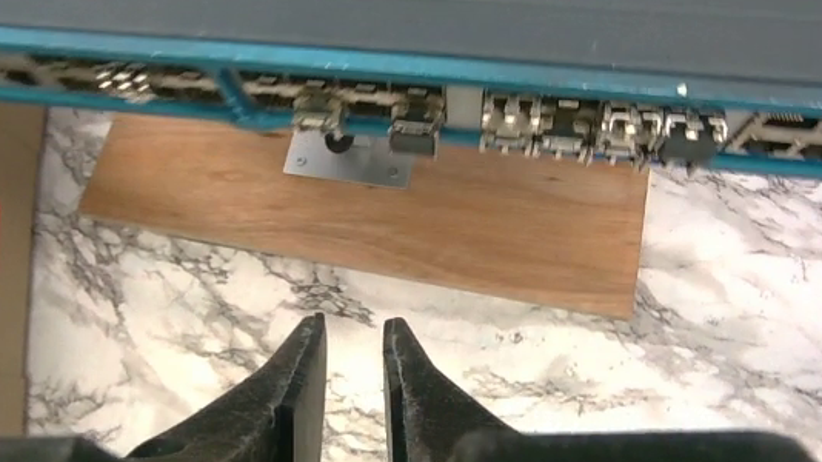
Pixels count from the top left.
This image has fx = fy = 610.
[request] gripper needs to avoid the wooden board at (544,231) — move left or right?
[reply] left
[request] Look at the metal bracket: is the wooden board at (544,231) to its left or its right in the photo?
[reply] right
